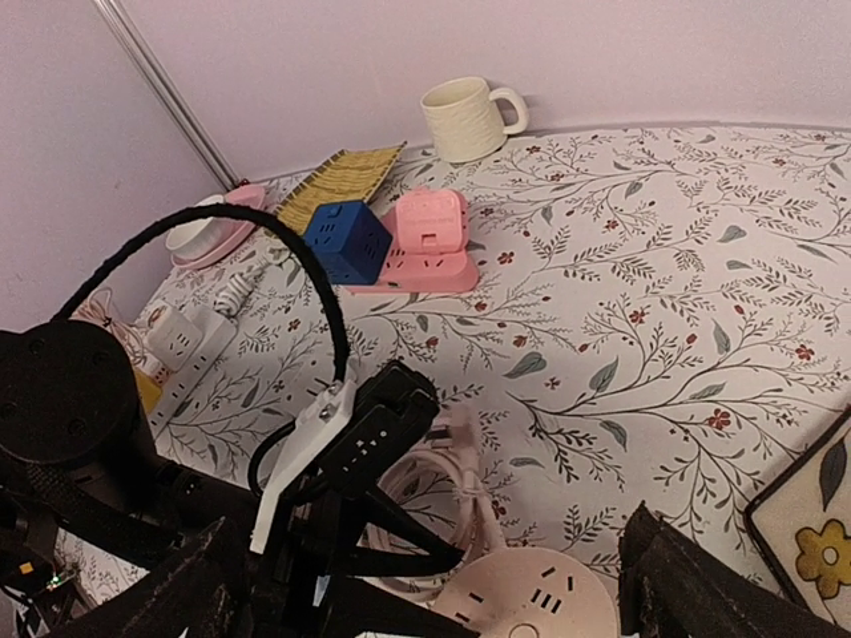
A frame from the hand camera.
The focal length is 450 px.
Operator: with the gripper stationary, does the pink power strip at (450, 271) need to move left to line up with it?
Robot: Yes.
Operator: Keeping the gripper fixed, does the blue cube at (350, 239) need to slide rightward to come in line with it?
Robot: Yes.
